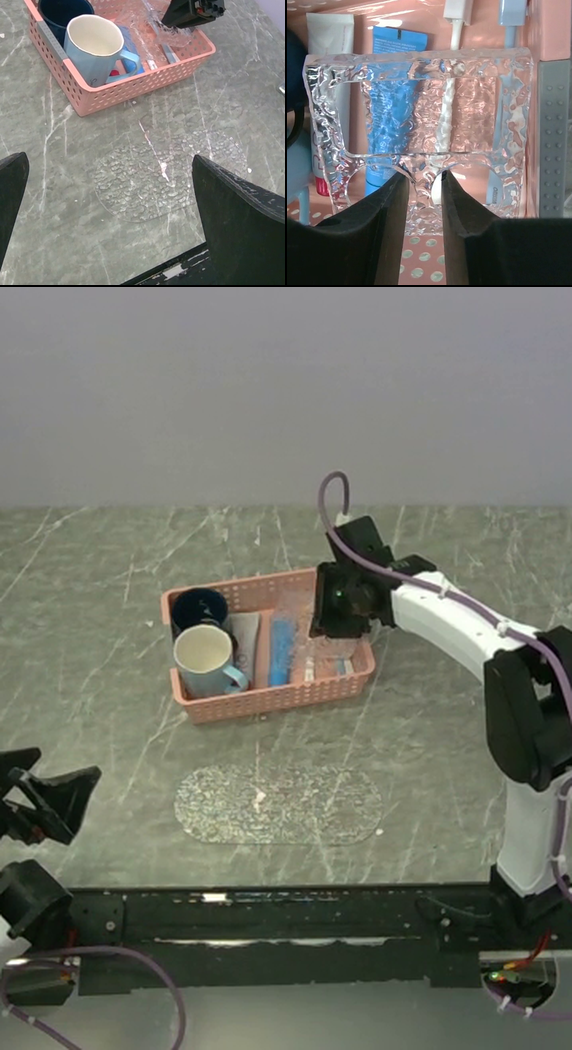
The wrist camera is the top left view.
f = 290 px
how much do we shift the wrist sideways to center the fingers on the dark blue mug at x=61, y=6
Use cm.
Left 9.7 centimeters.
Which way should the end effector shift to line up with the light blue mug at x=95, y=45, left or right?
Left.
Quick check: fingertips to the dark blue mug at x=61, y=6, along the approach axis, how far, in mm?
381 millimeters.
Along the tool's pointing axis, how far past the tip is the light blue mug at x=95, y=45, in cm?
27.9 centimeters.
